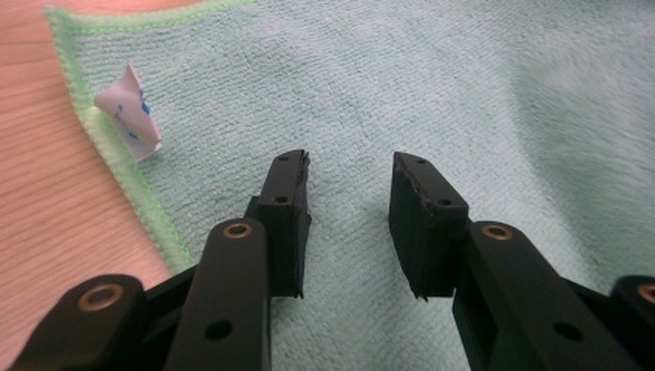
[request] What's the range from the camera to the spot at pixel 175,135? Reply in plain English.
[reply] The range from the camera to the spot at pixel 175,135 is 9.9 cm.
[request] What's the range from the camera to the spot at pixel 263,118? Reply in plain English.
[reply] The range from the camera to the spot at pixel 263,118 is 11.2 cm.
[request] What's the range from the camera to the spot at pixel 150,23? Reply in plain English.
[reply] The range from the camera to the spot at pixel 150,23 is 11.1 cm.
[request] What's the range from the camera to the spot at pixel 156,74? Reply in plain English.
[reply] The range from the camera to the spot at pixel 156,74 is 10.6 cm.
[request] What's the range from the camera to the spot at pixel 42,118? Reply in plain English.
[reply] The range from the camera to the spot at pixel 42,118 is 10.5 cm.
